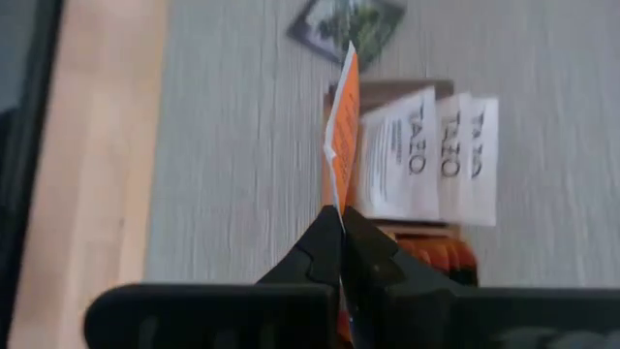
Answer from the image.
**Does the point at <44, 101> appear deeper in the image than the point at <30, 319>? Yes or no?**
yes

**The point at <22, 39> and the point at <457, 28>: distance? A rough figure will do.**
40 cm

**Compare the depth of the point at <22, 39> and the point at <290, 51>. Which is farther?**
the point at <22, 39>

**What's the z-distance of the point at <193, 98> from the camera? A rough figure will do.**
26 cm

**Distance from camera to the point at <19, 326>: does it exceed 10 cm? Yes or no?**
yes

